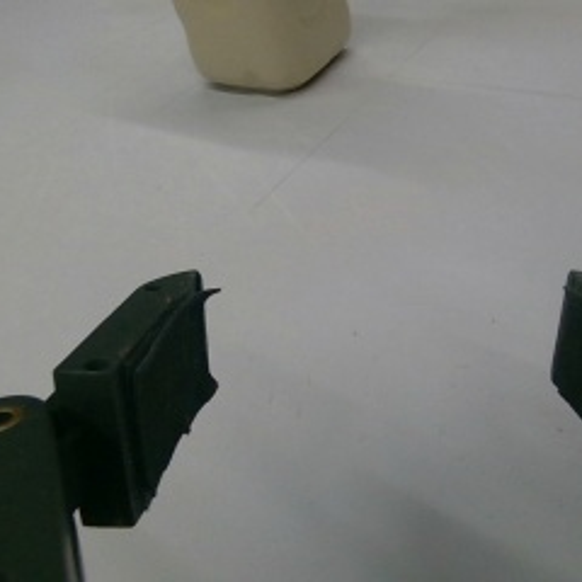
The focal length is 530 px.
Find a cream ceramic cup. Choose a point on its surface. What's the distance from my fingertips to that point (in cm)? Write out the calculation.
Where the fingertips would meet: pixel (380, 321), depth ≈ 11.2 cm
Cream ceramic cup: pixel (265, 42), depth ≈ 27.9 cm
Ahead = object depth − fingertip depth = 27.9 − 11.2 = 16.7 cm
Right of the fingertips ≈ -4.8 cm
Down from the fingertips ≈ -13.8 cm
Distance = √(ahead² + right² + down²) = √(16.7² + (-4.8)² + (-13.8)²) = 22.2 cm
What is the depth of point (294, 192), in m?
0.24
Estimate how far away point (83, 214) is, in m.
0.25
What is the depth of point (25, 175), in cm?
28.3
